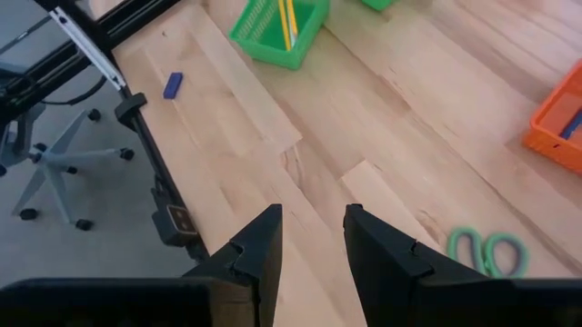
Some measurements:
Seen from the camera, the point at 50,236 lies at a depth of 1.497 meters.
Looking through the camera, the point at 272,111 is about 0.445 meters away.
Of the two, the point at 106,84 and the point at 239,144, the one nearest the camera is the point at 239,144.
